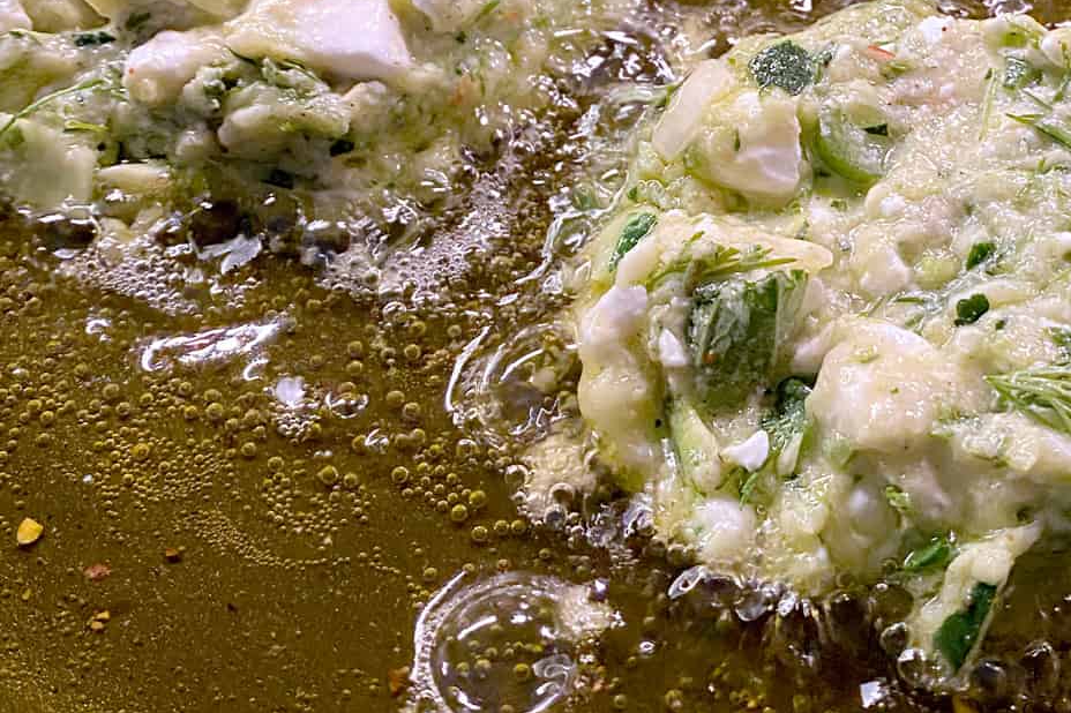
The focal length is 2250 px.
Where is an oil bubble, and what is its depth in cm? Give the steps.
Location: (503, 650)
Opposite edges: (412, 689), (608, 606)
Size in pixels = sqrt((608 - 412)^2 + (689 - 606)^2) = 213 px
Actual size ≈ 1.8 cm
Distance from the camera = focal length * actual size / size in pixels = 2250 * 1.8 / 213 = 19.0 cm
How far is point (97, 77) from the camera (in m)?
0.223
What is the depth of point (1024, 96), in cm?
21.1
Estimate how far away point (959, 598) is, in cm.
18.3
